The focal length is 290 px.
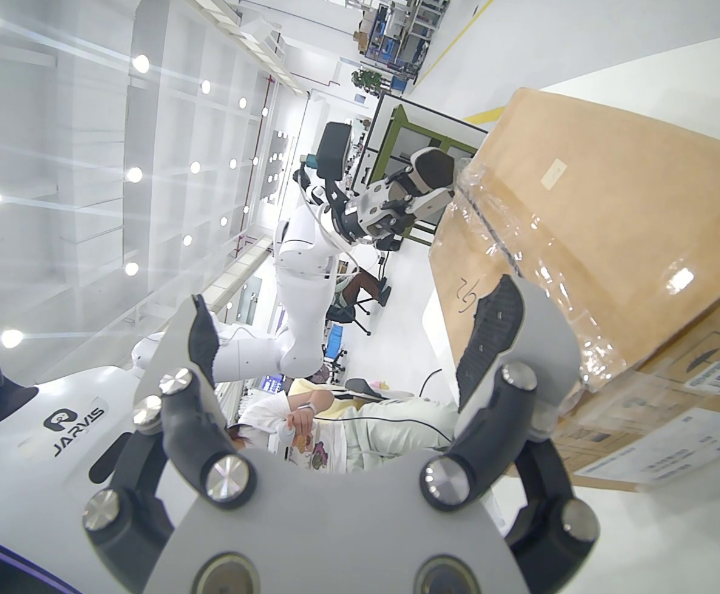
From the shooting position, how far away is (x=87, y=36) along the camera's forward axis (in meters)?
2.739

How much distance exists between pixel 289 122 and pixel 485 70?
5.095 metres

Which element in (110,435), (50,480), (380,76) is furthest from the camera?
(380,76)

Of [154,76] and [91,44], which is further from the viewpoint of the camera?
[154,76]

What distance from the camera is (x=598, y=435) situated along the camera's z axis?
19.6cm

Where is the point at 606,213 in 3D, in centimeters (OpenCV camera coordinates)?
(14.8, -5.0, 16.8)

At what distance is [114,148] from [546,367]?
538.0cm

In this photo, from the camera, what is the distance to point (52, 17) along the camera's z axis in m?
2.337

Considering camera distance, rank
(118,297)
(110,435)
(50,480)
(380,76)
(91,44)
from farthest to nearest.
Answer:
(380,76) > (118,297) > (91,44) > (110,435) > (50,480)

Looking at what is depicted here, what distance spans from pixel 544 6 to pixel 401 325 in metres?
2.648

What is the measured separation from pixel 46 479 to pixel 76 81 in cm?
482.2

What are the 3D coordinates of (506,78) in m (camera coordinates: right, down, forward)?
(1.088, -1.627, 2.012)

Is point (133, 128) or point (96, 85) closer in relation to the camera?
point (96, 85)

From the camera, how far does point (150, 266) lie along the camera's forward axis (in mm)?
4781

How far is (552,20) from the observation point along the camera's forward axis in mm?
1602

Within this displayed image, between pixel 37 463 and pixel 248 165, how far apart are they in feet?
23.738

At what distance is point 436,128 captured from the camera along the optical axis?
1.710 metres

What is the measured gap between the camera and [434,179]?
0.378m

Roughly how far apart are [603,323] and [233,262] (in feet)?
23.554

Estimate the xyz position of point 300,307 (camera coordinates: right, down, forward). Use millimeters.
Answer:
(-117, 19, 547)

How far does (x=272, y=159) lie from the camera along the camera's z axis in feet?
21.137

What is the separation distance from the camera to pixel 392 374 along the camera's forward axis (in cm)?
264.1

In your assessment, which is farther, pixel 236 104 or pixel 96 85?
pixel 236 104
